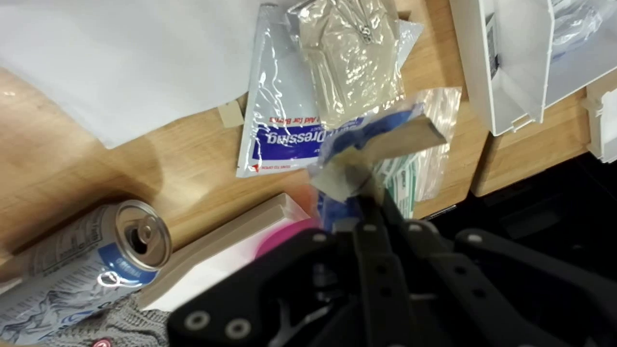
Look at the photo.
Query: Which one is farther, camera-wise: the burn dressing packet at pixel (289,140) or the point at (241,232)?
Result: the point at (241,232)
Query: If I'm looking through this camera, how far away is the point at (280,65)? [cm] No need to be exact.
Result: approx. 21 centimeters
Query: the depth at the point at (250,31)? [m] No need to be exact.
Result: approx. 0.19 meters
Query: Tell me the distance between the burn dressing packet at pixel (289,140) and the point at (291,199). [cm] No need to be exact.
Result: approx. 10 centimeters
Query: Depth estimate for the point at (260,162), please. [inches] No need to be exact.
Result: approx. 11 inches
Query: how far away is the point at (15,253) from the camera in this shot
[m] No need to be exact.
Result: approx. 0.28 meters
